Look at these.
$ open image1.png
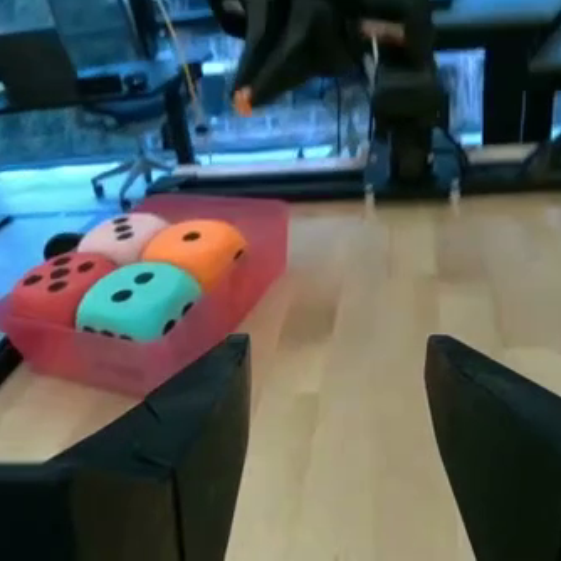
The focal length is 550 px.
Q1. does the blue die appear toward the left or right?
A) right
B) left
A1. B)

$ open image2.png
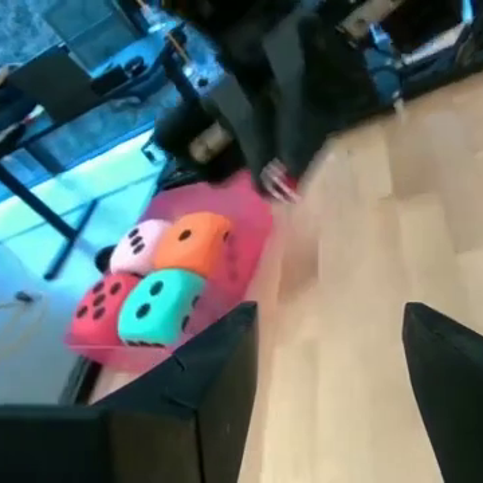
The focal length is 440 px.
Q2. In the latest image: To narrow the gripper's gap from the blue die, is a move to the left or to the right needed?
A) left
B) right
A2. A)

